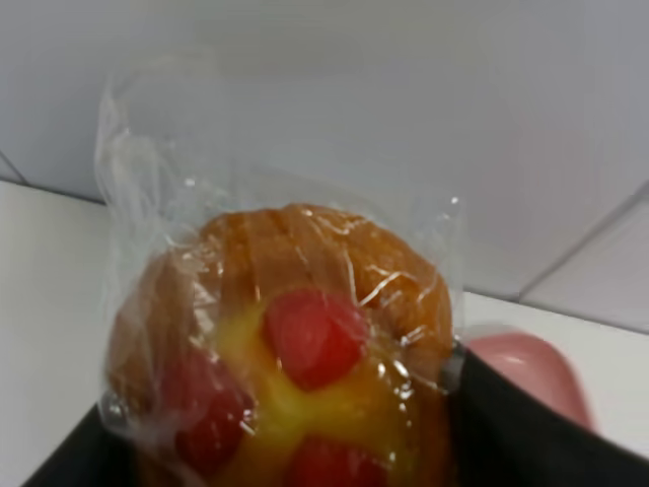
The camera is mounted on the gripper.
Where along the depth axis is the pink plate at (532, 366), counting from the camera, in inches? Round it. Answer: approx. 17 inches
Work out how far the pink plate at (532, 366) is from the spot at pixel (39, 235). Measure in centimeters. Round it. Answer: approx. 38 centimeters
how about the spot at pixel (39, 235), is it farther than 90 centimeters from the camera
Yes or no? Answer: no
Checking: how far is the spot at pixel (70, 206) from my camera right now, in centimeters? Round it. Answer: approx. 49 centimeters
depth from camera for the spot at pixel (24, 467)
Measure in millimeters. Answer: approx. 411 millimeters
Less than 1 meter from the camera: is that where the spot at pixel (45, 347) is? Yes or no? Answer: yes
